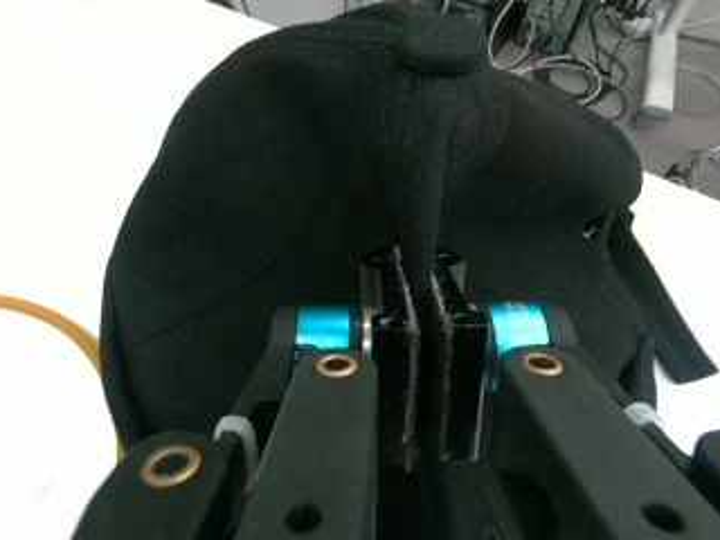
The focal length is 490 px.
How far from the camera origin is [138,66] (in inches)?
11.13

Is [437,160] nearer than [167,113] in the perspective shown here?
Yes

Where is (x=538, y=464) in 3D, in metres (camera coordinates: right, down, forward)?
(0.022, 0.024, 0.061)

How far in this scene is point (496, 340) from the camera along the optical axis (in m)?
0.084

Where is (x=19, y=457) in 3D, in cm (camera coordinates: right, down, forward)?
(-11.2, 6.2, 16.0)

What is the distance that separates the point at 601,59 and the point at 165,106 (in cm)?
154.3

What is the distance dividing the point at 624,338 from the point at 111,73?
296 millimetres

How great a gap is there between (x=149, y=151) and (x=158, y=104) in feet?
0.123

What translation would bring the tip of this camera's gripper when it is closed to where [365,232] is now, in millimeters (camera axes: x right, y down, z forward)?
(-7, -17, 22)

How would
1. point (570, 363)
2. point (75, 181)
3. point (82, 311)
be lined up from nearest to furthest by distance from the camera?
point (570, 363) < point (82, 311) < point (75, 181)

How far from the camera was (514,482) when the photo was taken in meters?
0.071

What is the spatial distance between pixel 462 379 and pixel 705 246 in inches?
8.69

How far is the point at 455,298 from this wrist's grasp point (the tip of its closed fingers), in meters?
0.023

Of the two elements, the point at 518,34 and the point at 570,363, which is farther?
the point at 518,34

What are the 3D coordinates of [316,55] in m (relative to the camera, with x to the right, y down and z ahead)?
(-0.010, -0.051, 0.116)

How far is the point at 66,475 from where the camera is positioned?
0.516 feet

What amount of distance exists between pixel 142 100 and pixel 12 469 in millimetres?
191

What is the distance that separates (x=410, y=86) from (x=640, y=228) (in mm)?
187

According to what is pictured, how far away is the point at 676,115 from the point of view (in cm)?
132.4

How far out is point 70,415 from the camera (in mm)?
168

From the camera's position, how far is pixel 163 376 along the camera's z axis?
0.150m

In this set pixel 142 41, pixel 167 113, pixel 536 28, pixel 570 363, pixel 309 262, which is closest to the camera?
pixel 570 363

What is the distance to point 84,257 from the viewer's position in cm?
20.6

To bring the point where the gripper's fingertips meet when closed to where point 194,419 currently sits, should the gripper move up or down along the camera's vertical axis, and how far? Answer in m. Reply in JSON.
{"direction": "down", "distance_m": 0.040}

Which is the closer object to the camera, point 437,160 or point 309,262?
point 437,160

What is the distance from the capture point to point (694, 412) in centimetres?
17.9

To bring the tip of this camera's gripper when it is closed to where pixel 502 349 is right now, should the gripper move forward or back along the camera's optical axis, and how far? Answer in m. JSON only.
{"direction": "back", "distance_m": 0.030}
